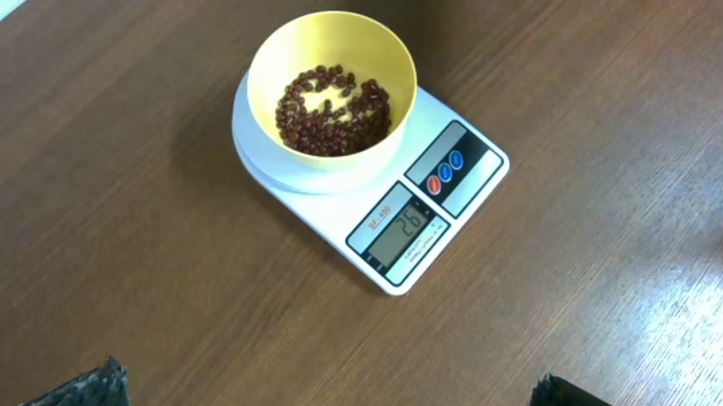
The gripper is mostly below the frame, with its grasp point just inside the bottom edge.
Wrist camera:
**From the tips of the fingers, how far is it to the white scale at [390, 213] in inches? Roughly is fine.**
10 in

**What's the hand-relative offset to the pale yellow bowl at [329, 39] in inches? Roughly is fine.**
left by 0 in, up by 3 in and forward by 12 in

